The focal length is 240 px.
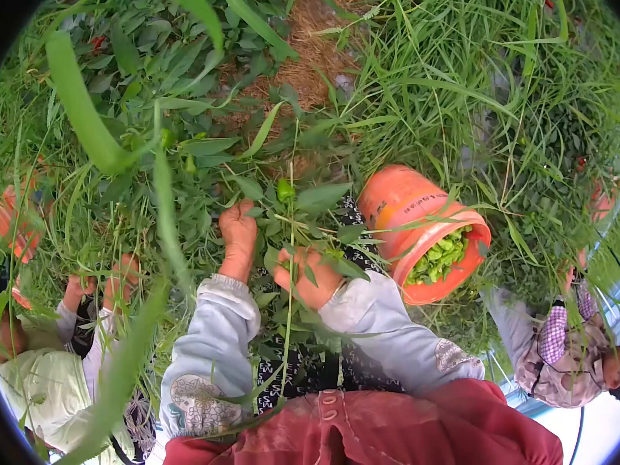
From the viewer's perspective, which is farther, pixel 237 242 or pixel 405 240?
pixel 405 240

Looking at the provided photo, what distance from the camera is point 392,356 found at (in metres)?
0.270

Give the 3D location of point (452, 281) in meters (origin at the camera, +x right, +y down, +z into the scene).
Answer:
(0.449, 0.158, 0.646)

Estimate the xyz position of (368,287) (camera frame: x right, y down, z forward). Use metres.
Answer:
(0.077, 0.073, 0.303)

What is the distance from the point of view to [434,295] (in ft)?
2.127

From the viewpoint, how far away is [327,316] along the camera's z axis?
0.307 m

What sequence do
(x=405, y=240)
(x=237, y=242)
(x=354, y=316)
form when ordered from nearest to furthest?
(x=354, y=316) → (x=237, y=242) → (x=405, y=240)

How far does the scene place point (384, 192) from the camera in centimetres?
66.3

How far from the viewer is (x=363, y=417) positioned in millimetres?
174

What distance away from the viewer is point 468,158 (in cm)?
66.8

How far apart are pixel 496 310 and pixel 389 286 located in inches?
36.72

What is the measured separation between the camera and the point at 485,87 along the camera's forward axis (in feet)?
1.531

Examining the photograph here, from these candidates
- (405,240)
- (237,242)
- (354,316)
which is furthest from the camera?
(405,240)

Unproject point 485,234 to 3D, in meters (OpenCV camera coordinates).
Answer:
(0.482, 0.007, 0.527)

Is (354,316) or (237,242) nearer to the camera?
(354,316)

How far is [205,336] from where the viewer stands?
10.67 inches

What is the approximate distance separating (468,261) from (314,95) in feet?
2.182

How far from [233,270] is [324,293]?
0.138m

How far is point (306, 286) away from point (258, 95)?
19.27 inches

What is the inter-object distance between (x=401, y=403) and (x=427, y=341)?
10.2 centimetres

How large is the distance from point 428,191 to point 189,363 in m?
0.631

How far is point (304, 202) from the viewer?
32.1cm
